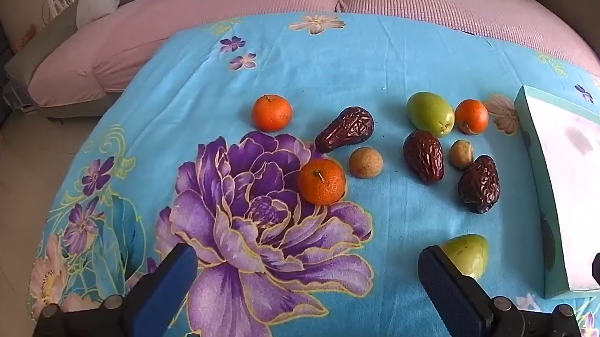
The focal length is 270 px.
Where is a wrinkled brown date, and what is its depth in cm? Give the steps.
Location: (355, 126)
Opposite edges: (316, 136), (373, 119)
Size in pixels = √((373 - 316)² + (136 - 119)²) = 59 px
Actual size ≈ 5.2 cm
Depth = focal length × actual size / size in pixels = 270 × 5.2 / 59 = 23.8 cm
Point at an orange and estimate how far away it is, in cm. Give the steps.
Location: (321, 178)
Opposite edges: (297, 182), (345, 182)
Size in pixels = 345 - 297 = 48 px
Actual size ≈ 3.6 cm
Depth = focal length × actual size / size in pixels = 270 × 3.6 / 48 = 20.2 cm
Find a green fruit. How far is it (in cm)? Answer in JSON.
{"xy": [431, 114], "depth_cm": 22.0}
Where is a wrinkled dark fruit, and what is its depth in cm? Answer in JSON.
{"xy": [479, 184], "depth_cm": 17.3}
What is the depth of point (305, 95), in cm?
28.7
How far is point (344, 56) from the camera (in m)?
0.323
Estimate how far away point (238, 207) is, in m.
0.211
